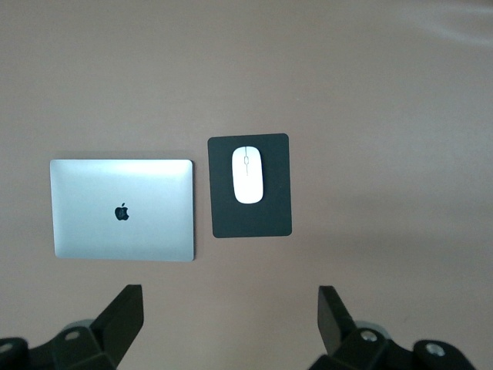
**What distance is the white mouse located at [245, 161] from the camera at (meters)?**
approx. 0.597 m

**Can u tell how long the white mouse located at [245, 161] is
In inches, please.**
approx. 4.5 in

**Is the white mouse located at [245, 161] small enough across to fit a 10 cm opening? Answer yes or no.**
yes

